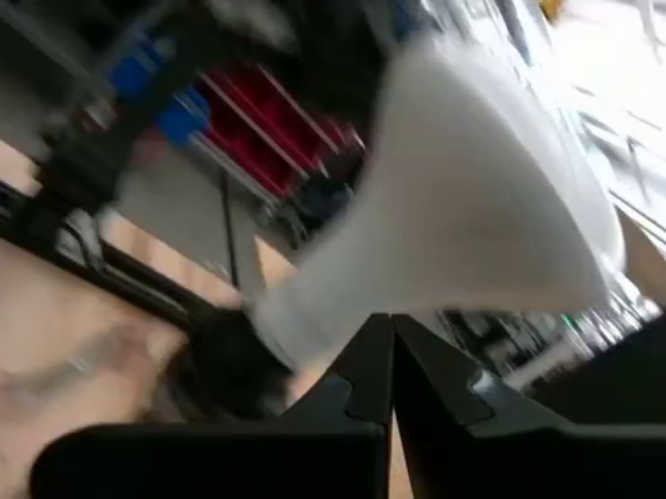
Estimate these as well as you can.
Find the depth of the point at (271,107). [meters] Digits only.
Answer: 3.20
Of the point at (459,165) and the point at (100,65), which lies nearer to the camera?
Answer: point at (459,165)
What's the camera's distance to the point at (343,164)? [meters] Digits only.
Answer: 3.58
